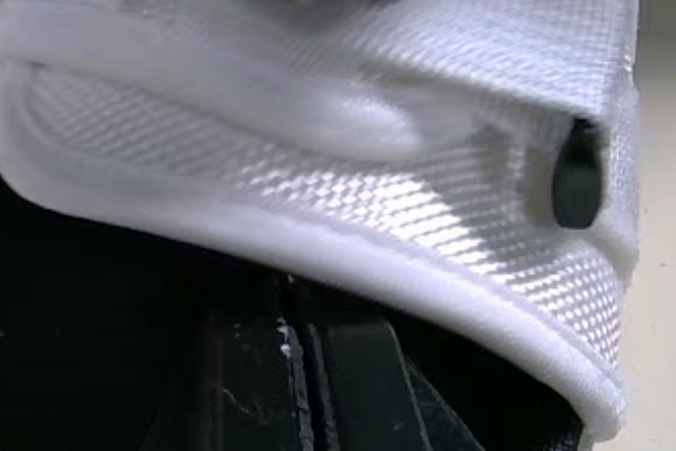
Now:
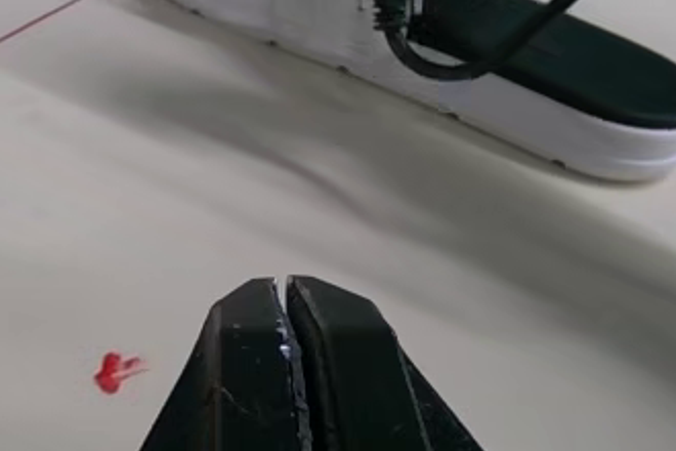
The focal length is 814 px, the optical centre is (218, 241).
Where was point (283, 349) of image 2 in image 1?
on the gripper
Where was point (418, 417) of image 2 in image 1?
on the gripper
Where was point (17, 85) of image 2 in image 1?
out of view
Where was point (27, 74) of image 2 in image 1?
out of view
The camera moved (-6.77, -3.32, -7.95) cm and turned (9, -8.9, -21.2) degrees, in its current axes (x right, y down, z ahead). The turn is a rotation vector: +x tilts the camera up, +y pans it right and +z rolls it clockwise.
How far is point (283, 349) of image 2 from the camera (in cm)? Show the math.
In image 1: it moves with the camera, so can't triangulate
Depth by eye ~ 7.5 cm
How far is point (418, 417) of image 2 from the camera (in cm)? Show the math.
In image 1: it moves with the camera, so can't triangulate
Depth by eye ~ 6.8 cm
